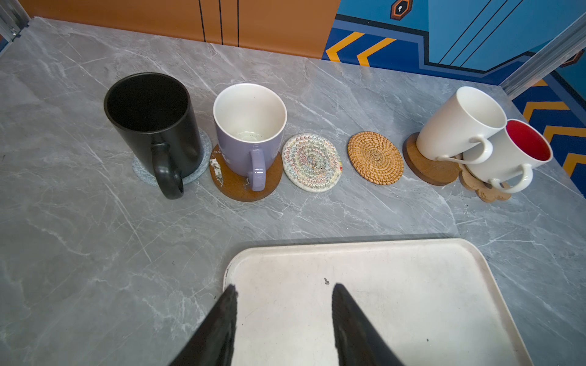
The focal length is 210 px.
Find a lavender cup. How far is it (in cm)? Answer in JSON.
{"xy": [249, 107], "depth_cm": 28.6}
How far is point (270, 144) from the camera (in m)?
0.238
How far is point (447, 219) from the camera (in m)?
0.349
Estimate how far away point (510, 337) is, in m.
0.275
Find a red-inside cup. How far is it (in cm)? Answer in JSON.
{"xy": [528, 139], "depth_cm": 36.8}
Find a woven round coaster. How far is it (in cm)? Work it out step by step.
Location: (375, 156)
Endpoints: (352, 136), (398, 179)
Size in pixels = sqrt((398 - 352)^2 + (179 - 136)^2) = 63 px
Physical size: about 10.8 cm
Distance from the camera = focal length * physical size / size in pixels = 210 * 10.8 / 63 = 36.0 cm
